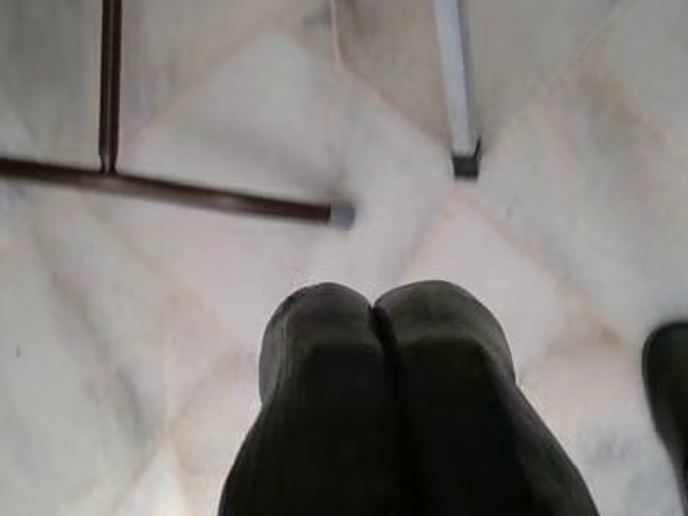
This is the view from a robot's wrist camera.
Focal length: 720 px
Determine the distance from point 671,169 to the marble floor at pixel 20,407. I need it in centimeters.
That's roughly 74.8 cm.
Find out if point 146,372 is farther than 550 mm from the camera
yes
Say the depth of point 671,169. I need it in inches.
I'd say 23.7 in.
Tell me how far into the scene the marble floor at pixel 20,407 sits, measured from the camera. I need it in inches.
32.9 in.
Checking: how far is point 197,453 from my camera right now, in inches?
It's about 29.8 in away.
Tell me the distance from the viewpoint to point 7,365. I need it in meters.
Depth: 0.839 m.
